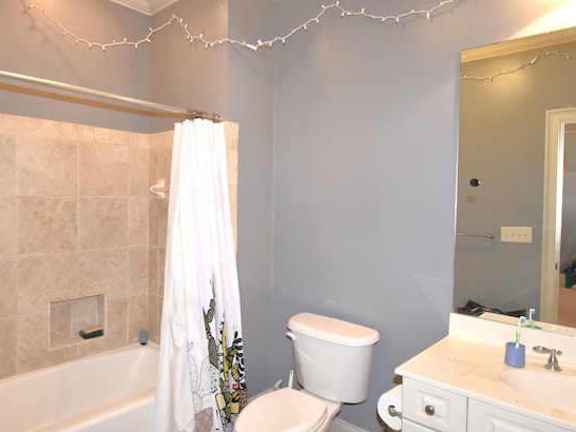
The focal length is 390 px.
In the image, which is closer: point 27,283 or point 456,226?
point 456,226

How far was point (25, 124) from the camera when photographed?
2173mm

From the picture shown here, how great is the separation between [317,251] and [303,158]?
566mm

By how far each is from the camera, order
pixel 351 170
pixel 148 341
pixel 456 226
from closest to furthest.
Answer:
1. pixel 456 226
2. pixel 351 170
3. pixel 148 341

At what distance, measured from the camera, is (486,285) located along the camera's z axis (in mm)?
1690

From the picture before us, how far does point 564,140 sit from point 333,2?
1.42m

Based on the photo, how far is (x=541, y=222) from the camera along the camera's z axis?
1540 millimetres

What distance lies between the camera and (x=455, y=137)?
1.74 metres

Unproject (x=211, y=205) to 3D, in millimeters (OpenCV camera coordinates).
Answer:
(-378, -52, 1953)

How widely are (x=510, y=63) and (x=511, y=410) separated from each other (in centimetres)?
135

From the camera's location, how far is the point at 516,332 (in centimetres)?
156

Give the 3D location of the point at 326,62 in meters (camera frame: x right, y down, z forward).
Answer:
(0.22, -0.88, 2.20)

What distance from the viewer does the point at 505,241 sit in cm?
165

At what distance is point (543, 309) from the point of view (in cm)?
155

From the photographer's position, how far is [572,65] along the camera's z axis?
1453 millimetres

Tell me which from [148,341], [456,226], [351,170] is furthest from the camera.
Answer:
[148,341]

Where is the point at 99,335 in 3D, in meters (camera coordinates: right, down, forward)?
(-1.17, 0.75, 2.51)

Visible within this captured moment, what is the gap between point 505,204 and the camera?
5.38 feet

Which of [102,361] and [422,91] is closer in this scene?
[422,91]

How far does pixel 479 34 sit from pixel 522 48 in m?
0.20

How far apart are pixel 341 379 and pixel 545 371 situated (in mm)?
906

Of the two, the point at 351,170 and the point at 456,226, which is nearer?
the point at 456,226

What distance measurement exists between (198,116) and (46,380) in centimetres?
168
